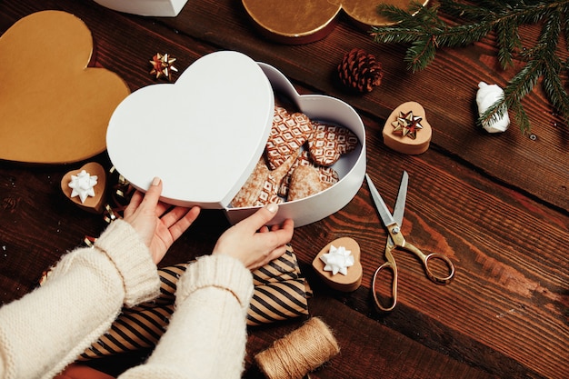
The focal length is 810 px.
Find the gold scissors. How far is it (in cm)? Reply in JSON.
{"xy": [402, 244], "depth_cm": 113.7}
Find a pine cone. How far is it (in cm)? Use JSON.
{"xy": [360, 70], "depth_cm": 117.9}
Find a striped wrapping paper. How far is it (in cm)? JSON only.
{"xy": [157, 312], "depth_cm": 110.0}
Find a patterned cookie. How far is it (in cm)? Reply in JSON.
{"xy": [286, 135], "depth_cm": 114.9}
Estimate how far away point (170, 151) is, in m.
1.110
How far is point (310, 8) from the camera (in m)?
1.218
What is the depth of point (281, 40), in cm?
123.6
